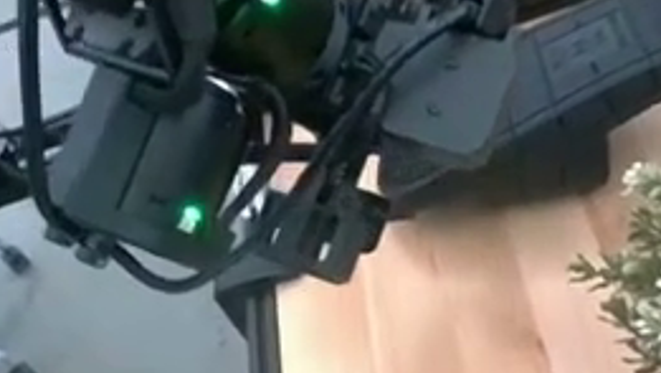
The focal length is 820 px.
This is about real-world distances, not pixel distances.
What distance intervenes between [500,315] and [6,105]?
2.44 metres

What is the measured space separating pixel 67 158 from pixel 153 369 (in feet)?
4.73

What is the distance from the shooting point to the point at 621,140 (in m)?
0.53

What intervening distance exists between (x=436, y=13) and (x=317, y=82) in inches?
2.35

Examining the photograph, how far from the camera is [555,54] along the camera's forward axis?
19.89 inches

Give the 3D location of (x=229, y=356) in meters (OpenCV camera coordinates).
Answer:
(-0.205, 0.343, 1.614)

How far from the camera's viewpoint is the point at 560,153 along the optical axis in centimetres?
48.6

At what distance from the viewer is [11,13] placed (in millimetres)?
3032

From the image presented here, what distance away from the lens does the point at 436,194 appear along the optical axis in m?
0.55

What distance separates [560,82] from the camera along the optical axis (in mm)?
486

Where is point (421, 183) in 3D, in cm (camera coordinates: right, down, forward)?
(5.6, 0.0, 51.8)

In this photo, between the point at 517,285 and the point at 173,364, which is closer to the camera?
the point at 517,285

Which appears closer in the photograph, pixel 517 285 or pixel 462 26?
pixel 462 26

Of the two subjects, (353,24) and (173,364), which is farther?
(173,364)

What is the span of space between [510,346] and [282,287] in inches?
6.24

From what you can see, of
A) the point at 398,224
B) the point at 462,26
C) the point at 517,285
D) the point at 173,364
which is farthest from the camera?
the point at 173,364

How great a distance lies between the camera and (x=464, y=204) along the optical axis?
21.02 inches

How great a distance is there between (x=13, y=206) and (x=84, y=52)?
2.09 m

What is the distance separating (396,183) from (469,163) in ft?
0.46

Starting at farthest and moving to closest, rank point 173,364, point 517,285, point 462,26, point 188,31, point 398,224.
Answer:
point 173,364 > point 398,224 > point 517,285 > point 462,26 > point 188,31

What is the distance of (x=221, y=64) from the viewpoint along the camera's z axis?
1.028 feet

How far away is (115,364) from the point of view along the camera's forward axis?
170.1cm

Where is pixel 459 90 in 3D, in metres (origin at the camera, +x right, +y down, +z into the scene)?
(0.051, -0.038, 0.342)
